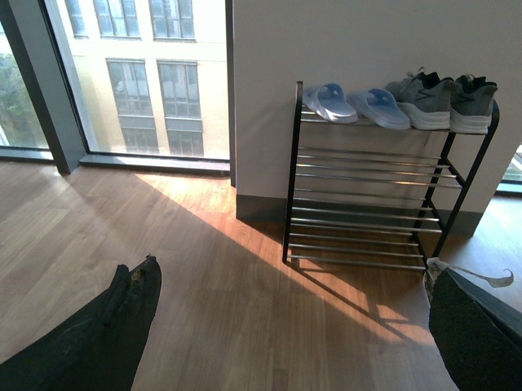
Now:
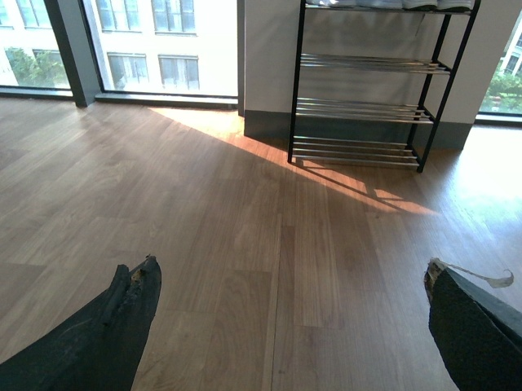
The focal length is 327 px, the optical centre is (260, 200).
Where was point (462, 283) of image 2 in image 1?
on the gripper
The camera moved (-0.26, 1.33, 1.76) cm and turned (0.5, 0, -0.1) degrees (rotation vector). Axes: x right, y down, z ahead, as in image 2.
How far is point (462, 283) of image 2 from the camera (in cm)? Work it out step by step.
Same point in image 1: it moves with the camera, so can't triangulate
Depth by eye ~ 8.4 cm
